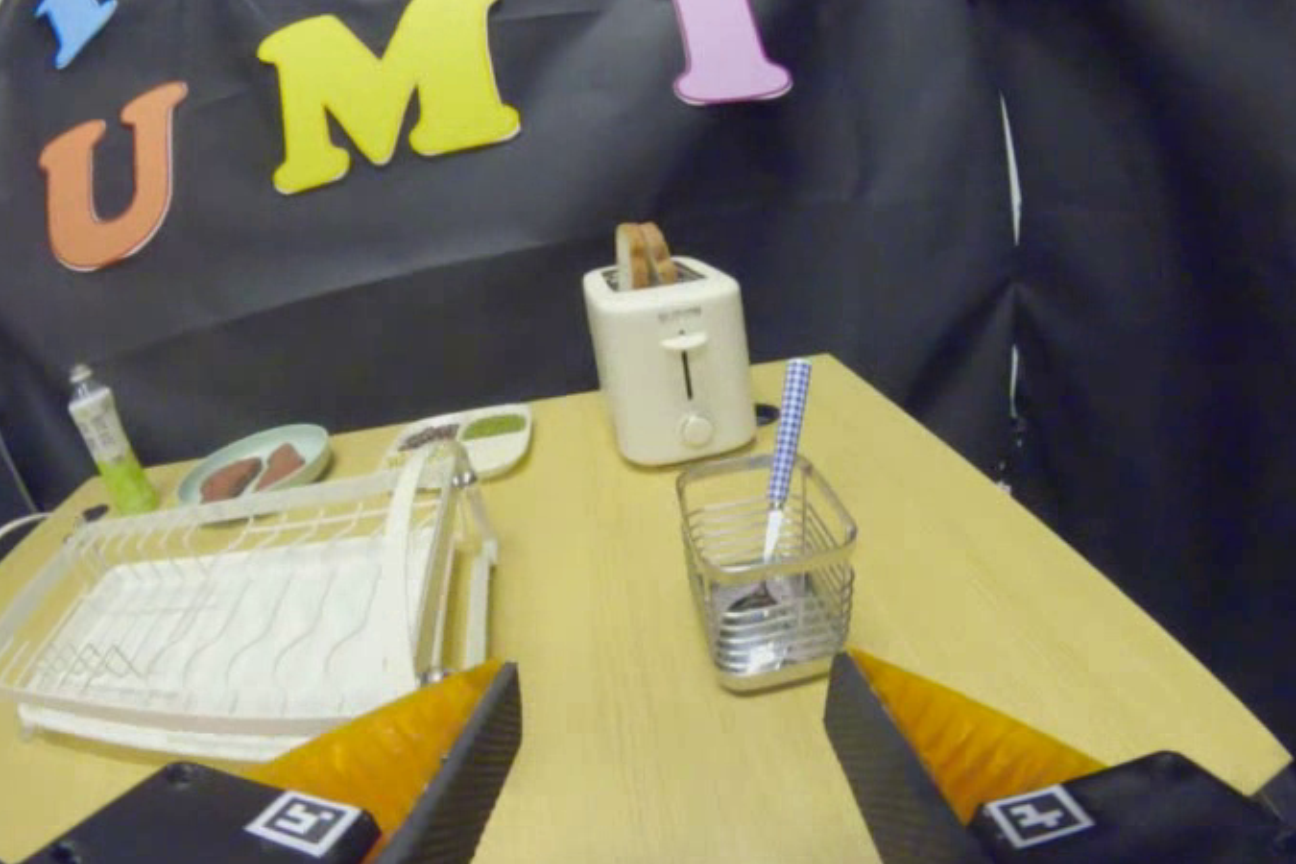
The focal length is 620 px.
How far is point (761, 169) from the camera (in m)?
0.760
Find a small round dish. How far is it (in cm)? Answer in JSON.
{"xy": [296, 452], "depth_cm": 63.0}
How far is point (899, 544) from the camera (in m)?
0.376
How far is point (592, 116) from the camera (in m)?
0.699
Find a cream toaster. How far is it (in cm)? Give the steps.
Position in the image: (671, 356)
Edge pixels: (597, 372), (745, 348)
Span in the image = √((745 - 597)² + (372 - 348)²) = 150 px
Actual span ≈ 12.4 cm
Depth = focal length · actual span / span in the image = 620 · 12.4 / 150 = 51.3 cm
